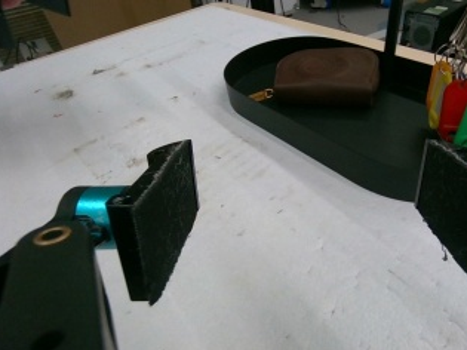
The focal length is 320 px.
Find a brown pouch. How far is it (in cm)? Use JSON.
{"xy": [328, 77], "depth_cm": 31.9}
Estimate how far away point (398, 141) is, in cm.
27.9
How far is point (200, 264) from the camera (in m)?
0.207
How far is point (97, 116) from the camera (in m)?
0.362
